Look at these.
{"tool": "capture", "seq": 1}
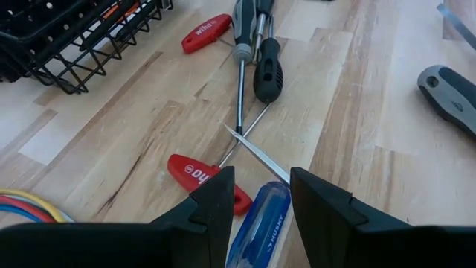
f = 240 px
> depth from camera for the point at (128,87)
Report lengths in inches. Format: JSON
{"estimate_in": 10.6}
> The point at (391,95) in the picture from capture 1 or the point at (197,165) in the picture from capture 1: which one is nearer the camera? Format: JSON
{"estimate": "point at (197,165) in the picture from capture 1"}
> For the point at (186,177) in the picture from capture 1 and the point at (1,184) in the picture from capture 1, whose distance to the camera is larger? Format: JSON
{"estimate": "point at (1,184) in the picture from capture 1"}
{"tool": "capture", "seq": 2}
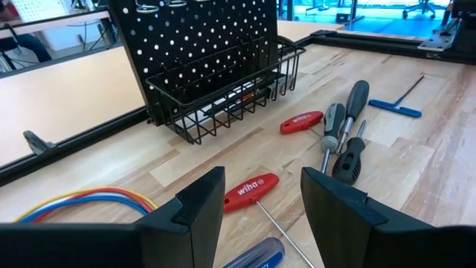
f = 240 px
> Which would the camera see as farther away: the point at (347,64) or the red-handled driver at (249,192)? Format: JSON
{"estimate": "point at (347,64)"}
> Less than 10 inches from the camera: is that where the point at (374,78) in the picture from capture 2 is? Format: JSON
{"estimate": false}
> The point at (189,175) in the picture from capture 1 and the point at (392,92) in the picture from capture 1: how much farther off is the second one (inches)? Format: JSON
{"estimate_in": 1.7}
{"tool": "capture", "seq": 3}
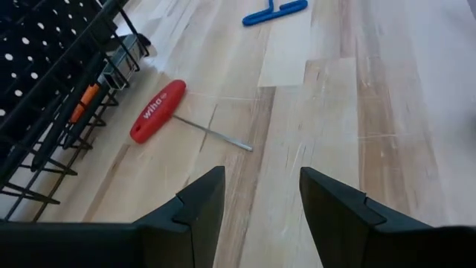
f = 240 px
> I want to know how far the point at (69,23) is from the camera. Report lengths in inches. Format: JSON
{"estimate_in": 11.5}
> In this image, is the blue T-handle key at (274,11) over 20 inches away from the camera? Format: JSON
{"estimate": false}
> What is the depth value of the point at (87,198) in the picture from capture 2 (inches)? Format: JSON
{"estimate_in": 11.5}
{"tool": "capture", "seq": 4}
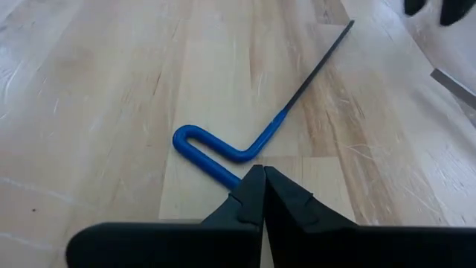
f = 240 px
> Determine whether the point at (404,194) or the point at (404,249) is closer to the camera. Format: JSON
{"estimate": "point at (404,249)"}
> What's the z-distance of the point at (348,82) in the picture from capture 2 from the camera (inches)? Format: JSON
{"estimate_in": 19.4}
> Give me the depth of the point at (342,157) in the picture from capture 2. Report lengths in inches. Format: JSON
{"estimate_in": 11.1}
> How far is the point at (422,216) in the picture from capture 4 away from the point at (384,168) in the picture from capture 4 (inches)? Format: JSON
{"estimate_in": 1.4}
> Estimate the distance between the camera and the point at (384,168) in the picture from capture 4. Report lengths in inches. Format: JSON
{"estimate_in": 6.5}
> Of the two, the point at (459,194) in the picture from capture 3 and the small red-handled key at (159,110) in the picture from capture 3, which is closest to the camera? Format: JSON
{"estimate": "point at (459,194) in the picture from capture 3"}
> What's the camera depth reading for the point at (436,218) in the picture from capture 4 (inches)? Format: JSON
{"estimate_in": 6.1}
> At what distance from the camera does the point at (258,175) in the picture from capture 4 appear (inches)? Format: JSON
{"estimate_in": 3.7}
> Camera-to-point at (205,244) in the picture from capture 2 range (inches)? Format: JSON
{"estimate_in": 2.9}
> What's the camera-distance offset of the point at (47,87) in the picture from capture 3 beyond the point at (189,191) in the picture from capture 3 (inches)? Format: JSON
{"estimate_in": 7.6}
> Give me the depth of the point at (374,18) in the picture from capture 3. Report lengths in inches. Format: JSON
{"estimate_in": 9.3}
